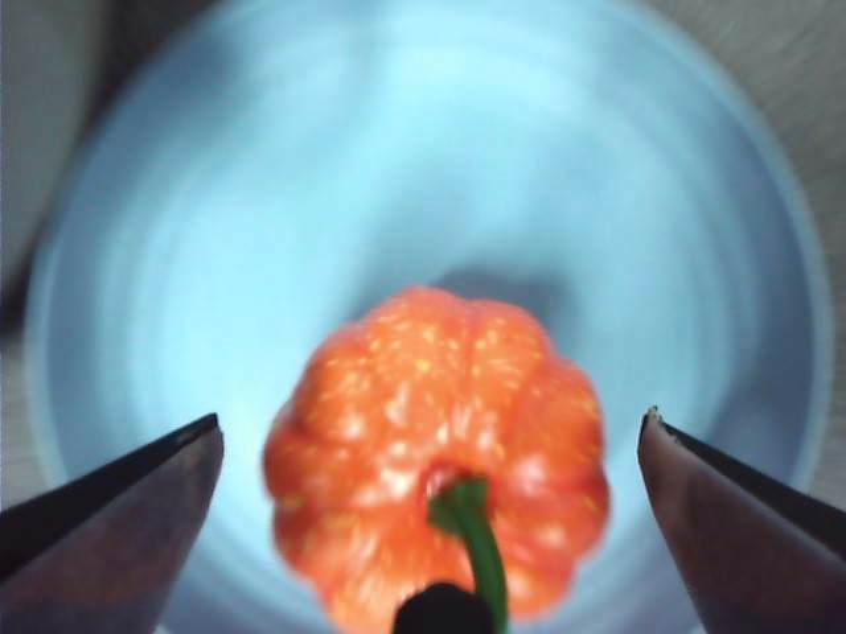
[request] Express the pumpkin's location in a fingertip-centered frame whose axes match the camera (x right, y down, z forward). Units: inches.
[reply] 0.0, 0.0, -0.6
